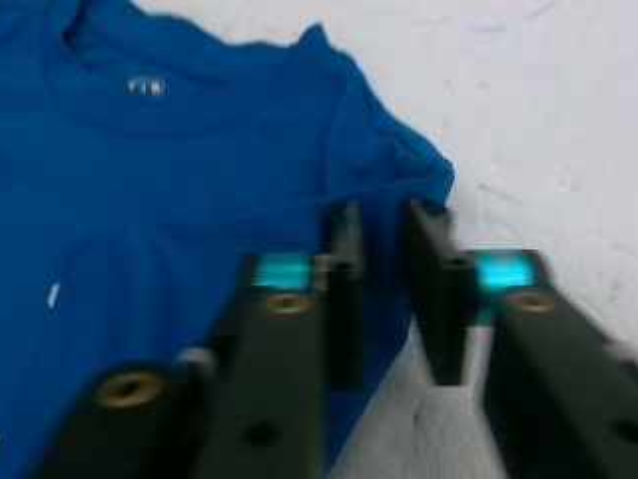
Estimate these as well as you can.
Q1. Is the spot at (256, 328) more in the foreground than the shirt at (116, 200)? (yes/no)
A1. Yes

Q2. What is the depth value of the spot at (194, 232)? Reply in plain English.
A2. Estimated at 12.5 centimeters.

Q3. Estimate the camera's range to the spot at (44, 408). Reply in plain English.
A3. About 12.0 centimeters from the camera.

Q4. Next: the spot at (268, 404) or the spot at (347, 426), which is closer to the camera? Reply in plain English.
A4. Going with the spot at (268, 404).

Q5. What distance is the spot at (100, 128) from the camera at? Reply in plain English.
A5. Around 16.7 centimeters.

Q6. distance camera the spot at (164, 338)
Reply in plain English.
A6. Looks like 10.8 centimeters.

